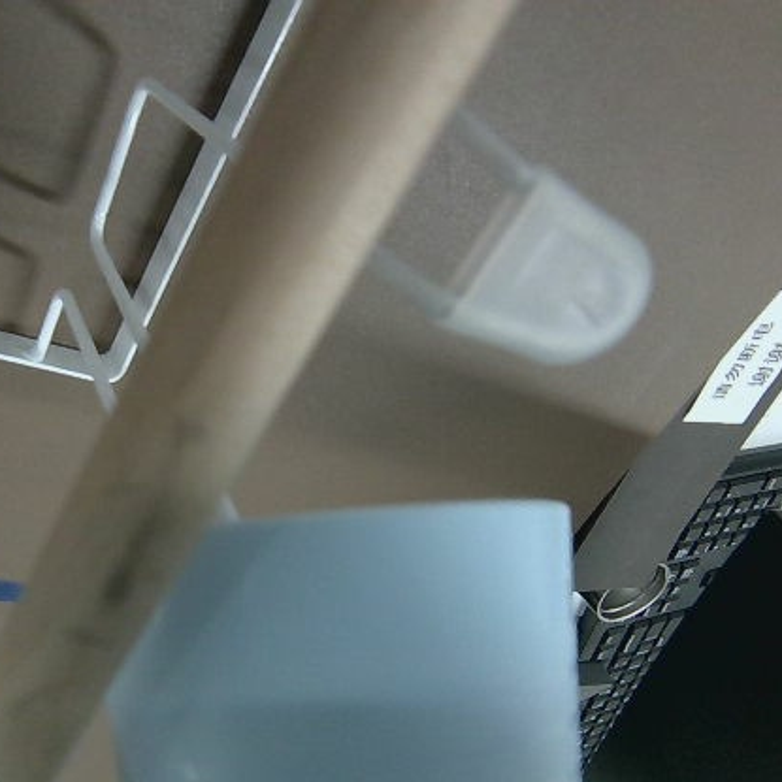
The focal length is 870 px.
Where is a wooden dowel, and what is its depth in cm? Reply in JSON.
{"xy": [374, 76], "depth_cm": 6.2}
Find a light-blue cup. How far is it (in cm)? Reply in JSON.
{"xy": [343, 705], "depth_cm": 9.8}
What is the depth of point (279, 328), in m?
0.068
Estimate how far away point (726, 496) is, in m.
0.620
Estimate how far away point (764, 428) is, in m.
0.617
